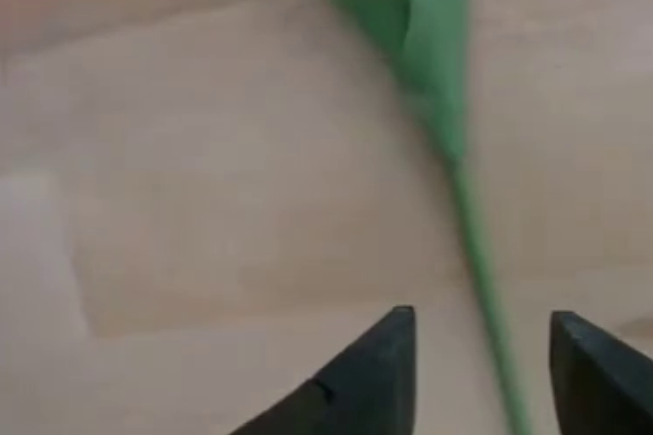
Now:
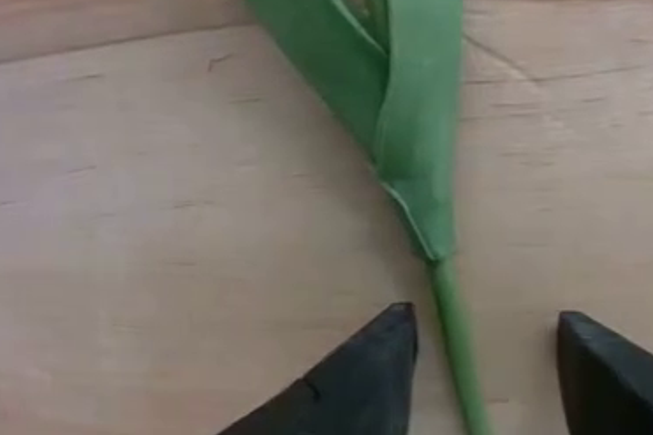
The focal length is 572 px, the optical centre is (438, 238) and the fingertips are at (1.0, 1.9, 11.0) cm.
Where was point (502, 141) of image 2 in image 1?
[504, 65]
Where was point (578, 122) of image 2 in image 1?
[562, 47]
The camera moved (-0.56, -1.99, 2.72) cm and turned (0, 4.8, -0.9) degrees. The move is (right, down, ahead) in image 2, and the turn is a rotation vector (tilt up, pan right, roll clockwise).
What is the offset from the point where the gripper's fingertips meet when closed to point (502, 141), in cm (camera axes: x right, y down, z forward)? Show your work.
In image 1: (504, 65)
Lens distortion: small
Without the rotation = (504, 65) rotated by (0, -4.8, 0.9) degrees = (458, 67)
Parallax in y = 67 - 141 = -74 px
Pixels from centre = 67 - 238 = -171 px
Depth = (focal length × move down - pixels from centre × move ahead) / parallax = (572 × (-1.99) - (-171) × 2.72) / (-74) = (-1138.28 - (-465.12)) / (-74) = -673.16 / (-74) = 9.1 cm
Right of the camera = (x - centre x) × depth / focal length = (502 - 438) × 9.1 / 572 = 1.0 cm
Down from the camera = (y - centre y) × depth / focal length = (141 - 238) × 9.1 / 572 = -1.5 cm
From the fingertips = (right, down, depth) - fingertips = (1.0, -1.5, 9.1) - (1.0, 1.9, 11.0) = (0.0, -3.4, -1.9) cm
Between the fingers? no
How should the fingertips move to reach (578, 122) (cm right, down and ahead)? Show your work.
In image 1: (562, 47)
Lens distortion: small
Without the rotation = (562, 47) rotated by (0, -4.8, 0.9) degrees = (516, 51)
Parallax in y = 51 - 122 = -71 px
Pixels from centre = 51 - 238 = -187 px
Depth = (focal length × move down - pixels from centre × move ahead) / parallax = (572 × (-1.99) - (-187) × 2.72) / (-71) = (-1138.28 - (-508.64)) / (-71) = -629.64 / (-71) = 8.9 cm
Right of the camera = (x - centre x) × depth / focal length = (578 - 438) × 8.9 / 572 = 2.2 cm
Down from the camera = (y - centre y) × depth / focal length = (122 - 238) × 8.9 / 572 = -1.8 cm
From the fingertips = (right, down, depth) - fingertips = (2.2, -1.8, 8.9) - (1.0, 1.9, 11.0) = (1.2, -3.7, -2.1) cm
Between the fingers? no
